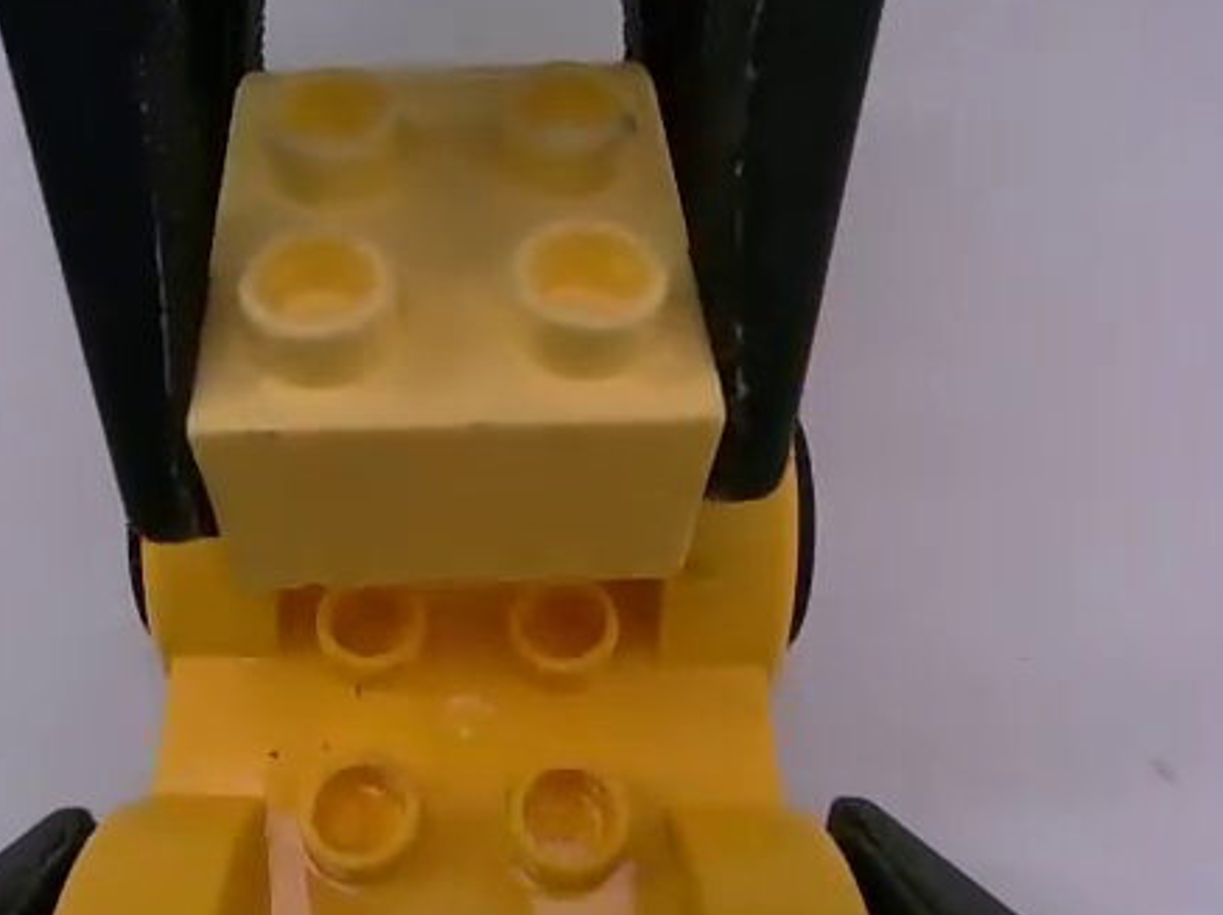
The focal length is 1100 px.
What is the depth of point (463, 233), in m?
0.08
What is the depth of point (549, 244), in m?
0.07
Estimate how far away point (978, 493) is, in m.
0.13
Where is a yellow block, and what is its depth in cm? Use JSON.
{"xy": [457, 373], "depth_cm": 7.2}
